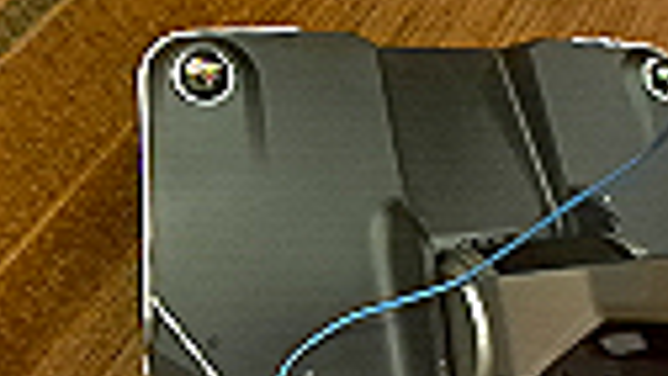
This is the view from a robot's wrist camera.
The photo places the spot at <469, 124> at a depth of 0.53 m.
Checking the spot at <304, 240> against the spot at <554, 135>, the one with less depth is the spot at <304, 240>.
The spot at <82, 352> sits 0.59 m from the camera.
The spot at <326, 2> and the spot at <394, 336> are 0.46 m apart.
